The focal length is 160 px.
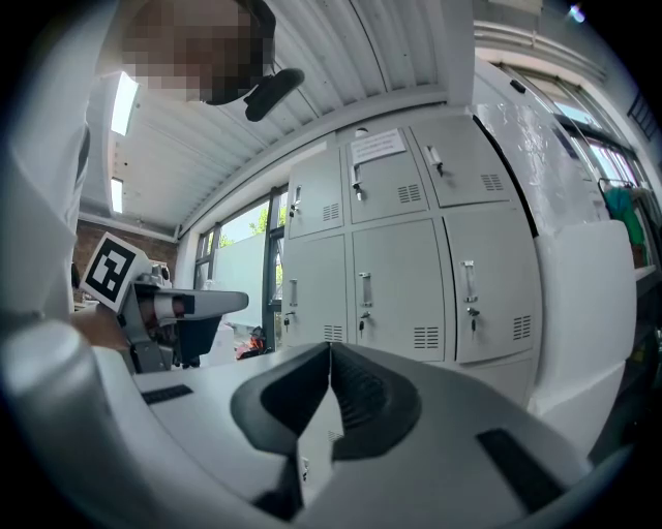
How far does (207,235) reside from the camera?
113.57 inches

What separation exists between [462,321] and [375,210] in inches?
17.00

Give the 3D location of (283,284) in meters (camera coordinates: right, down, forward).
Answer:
(-0.207, 0.082, 0.632)

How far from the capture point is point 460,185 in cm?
38.4

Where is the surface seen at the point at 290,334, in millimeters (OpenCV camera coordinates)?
(-173, 277, 581)

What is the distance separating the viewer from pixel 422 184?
0.44 m

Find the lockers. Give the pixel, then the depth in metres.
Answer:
(398, 278), 0.440 metres

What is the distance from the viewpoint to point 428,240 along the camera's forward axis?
0.42 m

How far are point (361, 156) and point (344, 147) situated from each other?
0.405ft

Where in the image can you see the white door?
[581, 320]

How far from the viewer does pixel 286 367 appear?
0.07 m

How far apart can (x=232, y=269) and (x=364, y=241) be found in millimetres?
2331

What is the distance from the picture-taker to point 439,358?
1.146 feet

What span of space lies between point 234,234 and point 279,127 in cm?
178.0

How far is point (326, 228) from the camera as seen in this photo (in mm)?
582

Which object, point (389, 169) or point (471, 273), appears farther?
point (389, 169)

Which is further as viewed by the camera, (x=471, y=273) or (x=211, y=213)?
(x=211, y=213)

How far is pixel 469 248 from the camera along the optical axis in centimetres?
36.0

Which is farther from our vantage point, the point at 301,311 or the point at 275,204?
the point at 275,204
